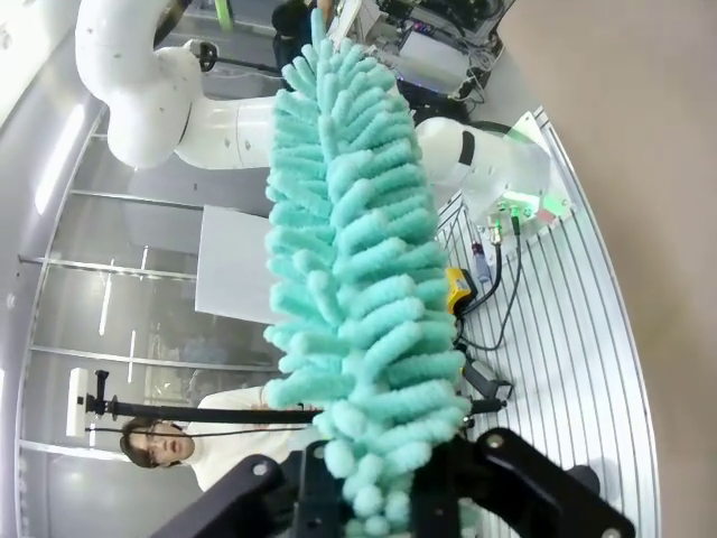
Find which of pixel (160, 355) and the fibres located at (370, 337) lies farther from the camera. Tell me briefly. Pixel (160, 355), I'd say.
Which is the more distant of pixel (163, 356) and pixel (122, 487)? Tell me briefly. I think pixel (163, 356).
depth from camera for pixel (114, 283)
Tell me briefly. Estimated at 2.31 m.
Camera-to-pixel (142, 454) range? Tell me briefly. I'd say 1.22 m.
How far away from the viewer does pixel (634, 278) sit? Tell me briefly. Estimated at 0.37 m.
